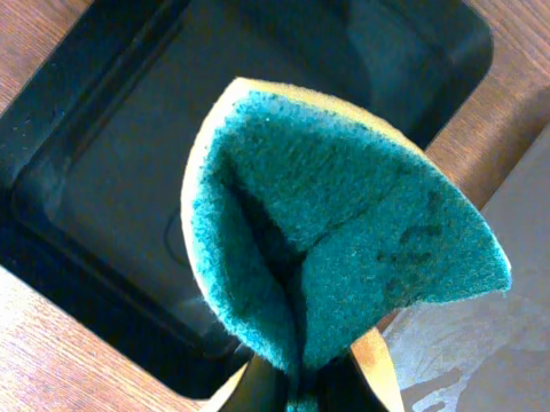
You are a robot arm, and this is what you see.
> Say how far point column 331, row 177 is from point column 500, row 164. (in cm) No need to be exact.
~23cm
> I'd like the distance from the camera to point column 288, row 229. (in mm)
~71mm
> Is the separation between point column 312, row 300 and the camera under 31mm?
no
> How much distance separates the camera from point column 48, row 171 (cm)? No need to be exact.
~24cm
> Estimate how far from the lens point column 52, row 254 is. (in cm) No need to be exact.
~24cm
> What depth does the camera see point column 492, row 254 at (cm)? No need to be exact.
~7cm
